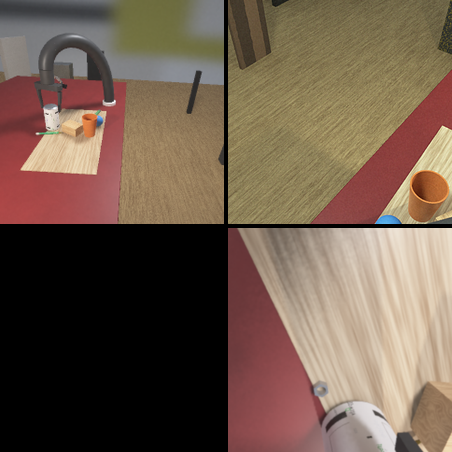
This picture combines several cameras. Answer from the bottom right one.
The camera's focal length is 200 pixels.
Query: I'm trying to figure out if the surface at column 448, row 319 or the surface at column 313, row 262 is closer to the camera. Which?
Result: The surface at column 313, row 262.
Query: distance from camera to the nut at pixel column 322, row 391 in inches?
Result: Approximately 7.2 inches.
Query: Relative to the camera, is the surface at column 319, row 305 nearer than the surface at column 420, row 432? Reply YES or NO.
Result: YES.
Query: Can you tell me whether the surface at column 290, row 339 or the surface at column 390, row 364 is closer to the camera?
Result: The surface at column 290, row 339.
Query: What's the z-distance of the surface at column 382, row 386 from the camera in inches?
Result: Approximately 7.8 inches.
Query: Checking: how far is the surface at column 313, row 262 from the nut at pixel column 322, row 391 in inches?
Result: Approximately 4.5 inches.
